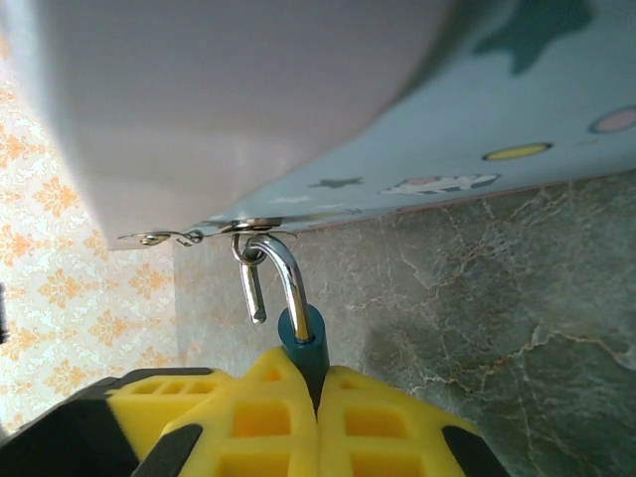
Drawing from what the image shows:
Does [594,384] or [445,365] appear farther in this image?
[445,365]

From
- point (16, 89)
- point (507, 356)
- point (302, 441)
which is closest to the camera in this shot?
point (302, 441)

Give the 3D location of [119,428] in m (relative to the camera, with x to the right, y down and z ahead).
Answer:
(-0.076, 0.072, 0.144)

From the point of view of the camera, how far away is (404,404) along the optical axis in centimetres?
7.0

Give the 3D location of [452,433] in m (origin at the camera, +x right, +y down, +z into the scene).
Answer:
(0.021, 0.031, 0.061)

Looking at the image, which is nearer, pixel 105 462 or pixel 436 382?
pixel 436 382

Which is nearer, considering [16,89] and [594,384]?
[594,384]

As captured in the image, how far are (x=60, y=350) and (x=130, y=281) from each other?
141mm

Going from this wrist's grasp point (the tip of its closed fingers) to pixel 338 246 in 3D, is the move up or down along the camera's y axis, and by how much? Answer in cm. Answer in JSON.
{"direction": "up", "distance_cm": 3.1}

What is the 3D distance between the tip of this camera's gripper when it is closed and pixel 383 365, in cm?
3.3

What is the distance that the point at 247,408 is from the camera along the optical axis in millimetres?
71

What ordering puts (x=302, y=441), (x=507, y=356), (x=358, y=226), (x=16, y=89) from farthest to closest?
(x=16, y=89)
(x=358, y=226)
(x=507, y=356)
(x=302, y=441)

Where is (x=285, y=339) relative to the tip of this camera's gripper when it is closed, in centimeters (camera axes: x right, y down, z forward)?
(-0.9, -1.1, -0.2)

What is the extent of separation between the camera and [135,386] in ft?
0.497

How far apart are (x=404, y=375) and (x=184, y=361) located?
0.500m

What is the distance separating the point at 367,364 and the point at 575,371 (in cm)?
7.0

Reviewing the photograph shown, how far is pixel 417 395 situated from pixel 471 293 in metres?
0.037

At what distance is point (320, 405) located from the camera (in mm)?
70

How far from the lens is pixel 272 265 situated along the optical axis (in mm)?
208

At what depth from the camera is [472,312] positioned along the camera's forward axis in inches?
3.48

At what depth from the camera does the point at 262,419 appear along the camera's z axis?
0.072 m

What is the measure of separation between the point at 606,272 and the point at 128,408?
0.499 ft

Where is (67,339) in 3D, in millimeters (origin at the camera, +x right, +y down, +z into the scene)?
(-395, 161, 596)

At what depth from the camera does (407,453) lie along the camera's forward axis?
0.190 feet

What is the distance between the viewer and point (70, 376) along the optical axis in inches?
23.57

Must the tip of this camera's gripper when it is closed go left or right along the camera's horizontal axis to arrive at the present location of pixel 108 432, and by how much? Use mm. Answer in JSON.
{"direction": "left", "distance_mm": 81}

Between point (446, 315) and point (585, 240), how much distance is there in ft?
0.125
